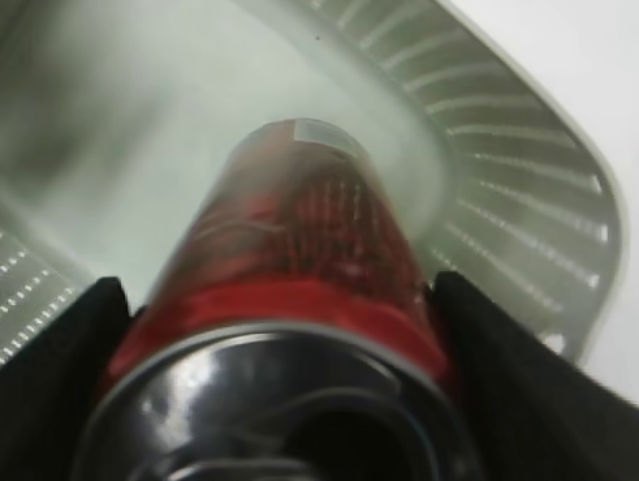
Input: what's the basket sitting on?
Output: a plain white surface
Input: I wonder if the point at (419,396) is further away from the camera than the point at (202,114).
Output: Nope.
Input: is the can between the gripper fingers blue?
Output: no, it's red with a silver top
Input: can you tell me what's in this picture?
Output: a close-up of a red can with a silver top held between dark gripper fingers, above a pale greenish plastic basket with slotted sides.
Input: Of the point at (60,428) and the basket floor at (128,102), which sits deeper in the scene?
Output: The basket floor at (128,102).
